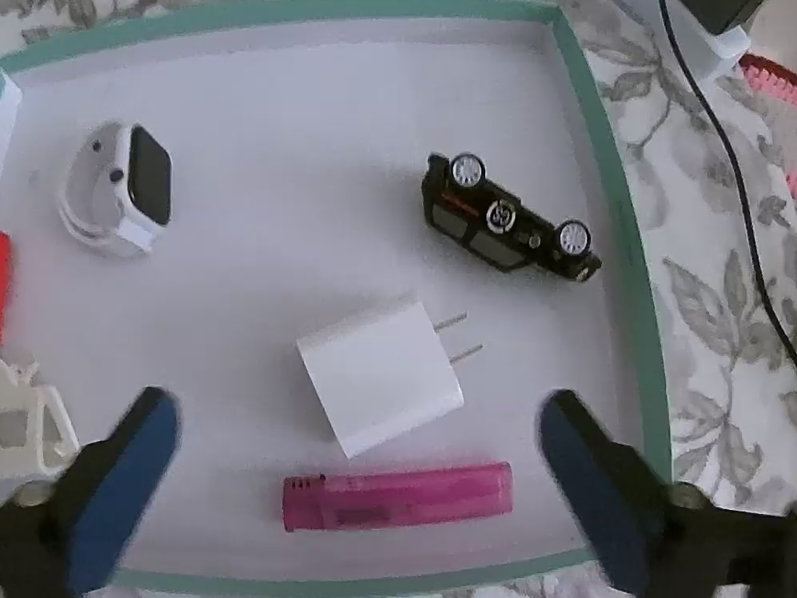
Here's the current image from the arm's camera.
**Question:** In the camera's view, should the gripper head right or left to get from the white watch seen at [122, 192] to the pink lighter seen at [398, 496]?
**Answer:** Right

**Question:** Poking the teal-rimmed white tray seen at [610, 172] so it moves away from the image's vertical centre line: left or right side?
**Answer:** Left

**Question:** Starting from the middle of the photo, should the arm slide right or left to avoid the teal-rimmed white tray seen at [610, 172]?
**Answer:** Left

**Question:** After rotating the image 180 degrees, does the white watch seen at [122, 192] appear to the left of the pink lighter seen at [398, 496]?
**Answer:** No

